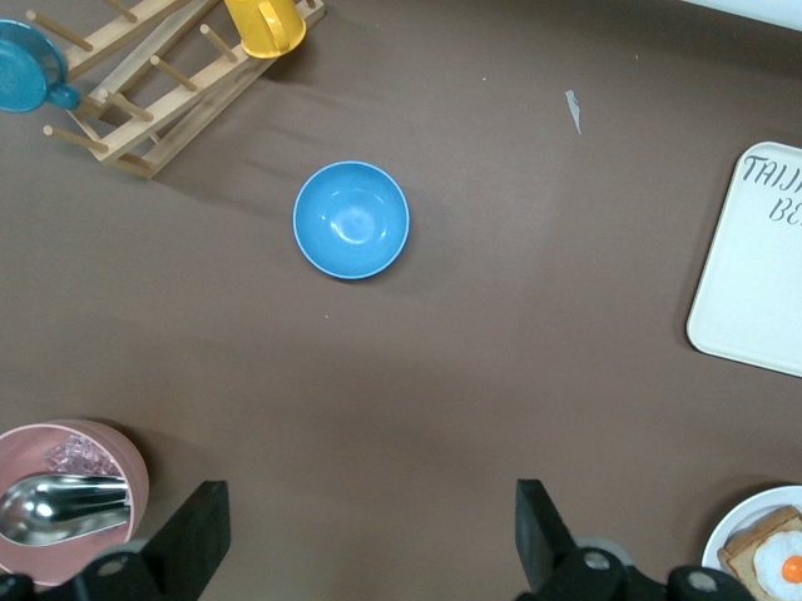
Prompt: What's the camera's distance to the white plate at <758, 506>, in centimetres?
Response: 60.6 centimetres.

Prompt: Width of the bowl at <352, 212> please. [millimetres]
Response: 134 millimetres.

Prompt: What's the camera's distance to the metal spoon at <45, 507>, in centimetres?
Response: 57.9 centimetres.

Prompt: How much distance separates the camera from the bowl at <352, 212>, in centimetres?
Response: 59.1 centimetres.

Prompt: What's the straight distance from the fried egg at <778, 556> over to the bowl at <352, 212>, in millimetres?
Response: 671 millimetres.

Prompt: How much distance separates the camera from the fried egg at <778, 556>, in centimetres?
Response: 59.2 centimetres.

